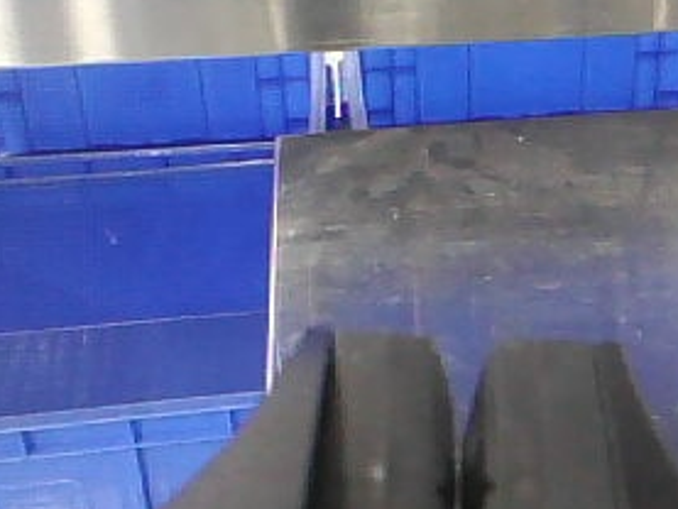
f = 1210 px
[request] How far is point x=292, y=488 from point x=642, y=473? Use centimetres. Leave out the unit.
[reply] 2.7
[request] How far is point x=172, y=167 from point x=596, y=162? Use centimetres. Leave out the unit.
[reply] 59.9
[request] How far is point x=248, y=368 from point x=59, y=1? Use centimetres. Leave out the unit.
[reply] 59.0
[request] Find the distance between point x=248, y=368 and the camera. Use centimetres. Leave out the unit.
[reply] 111.2
[request] Determine the additional camera distance of point x=596, y=162 over point x=642, y=473. Use centimetres. Leave out the unit.
[reply] 47.5
